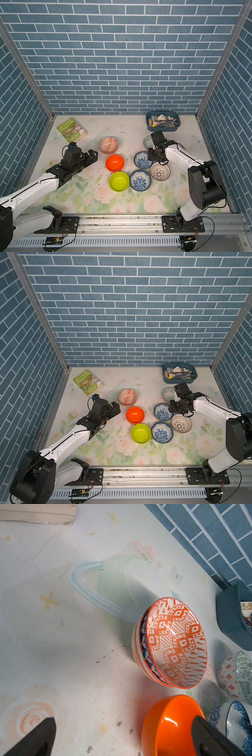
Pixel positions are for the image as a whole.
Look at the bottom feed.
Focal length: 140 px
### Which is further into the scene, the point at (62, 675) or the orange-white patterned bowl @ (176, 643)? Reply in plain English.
For the point at (62, 675) versus the orange-white patterned bowl @ (176, 643), the deeper object is the orange-white patterned bowl @ (176, 643).

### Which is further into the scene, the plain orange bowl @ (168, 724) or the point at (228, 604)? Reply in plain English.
For the plain orange bowl @ (168, 724) versus the point at (228, 604), the deeper object is the point at (228, 604).

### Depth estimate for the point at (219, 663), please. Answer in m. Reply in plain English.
The range from the camera to the point at (219, 663) is 0.399 m.

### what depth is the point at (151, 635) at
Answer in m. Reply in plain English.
From the lens, the point at (151, 635) is about 0.231 m away.

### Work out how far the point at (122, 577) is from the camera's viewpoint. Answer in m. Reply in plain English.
The camera sees the point at (122, 577) at a depth of 0.270 m.

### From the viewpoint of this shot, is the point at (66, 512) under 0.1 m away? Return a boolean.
false

